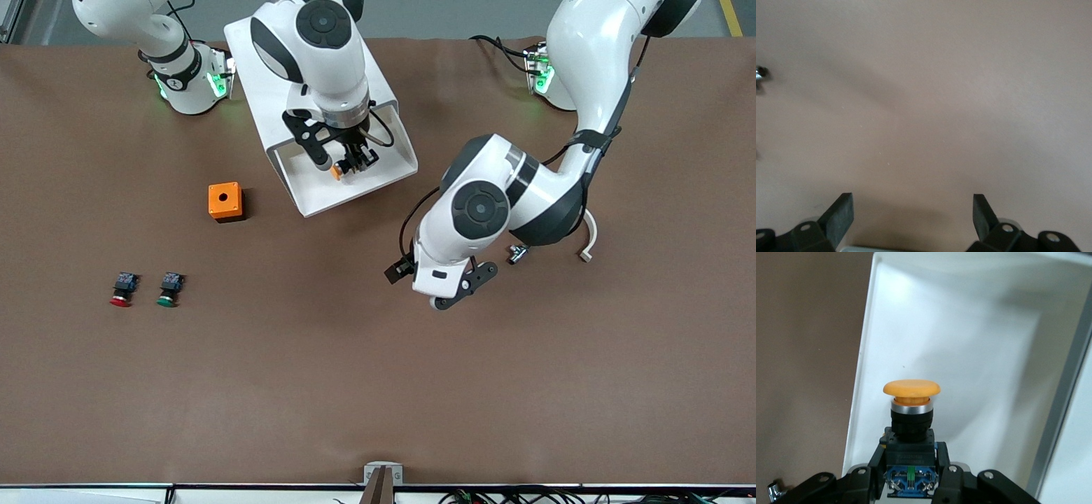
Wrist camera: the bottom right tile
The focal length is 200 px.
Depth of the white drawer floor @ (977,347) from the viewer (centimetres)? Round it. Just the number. 18
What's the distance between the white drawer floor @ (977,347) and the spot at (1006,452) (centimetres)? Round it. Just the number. 11
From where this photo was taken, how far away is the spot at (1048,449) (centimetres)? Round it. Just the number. 13
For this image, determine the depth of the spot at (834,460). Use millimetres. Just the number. 432
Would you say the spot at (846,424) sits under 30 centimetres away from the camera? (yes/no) No
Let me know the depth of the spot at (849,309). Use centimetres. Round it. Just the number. 37
